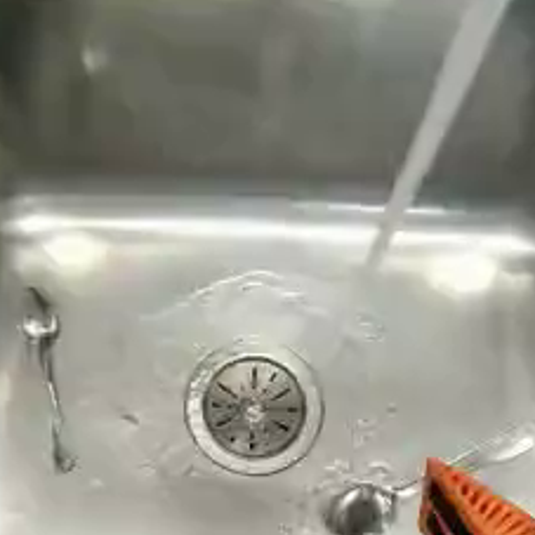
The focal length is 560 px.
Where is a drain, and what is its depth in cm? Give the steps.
Pixel: (253, 408)
Endpoints: (187, 411), (321, 411)
Apparent span = 321 − 187 = 134 px
True span ≈ 10.7 cm
Depth = focal length × true span ÷ apparent span = 560 × 10.7 ÷ 134 = 44.7 cm
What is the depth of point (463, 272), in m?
0.432
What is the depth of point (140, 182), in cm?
43.5
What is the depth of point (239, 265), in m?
0.451
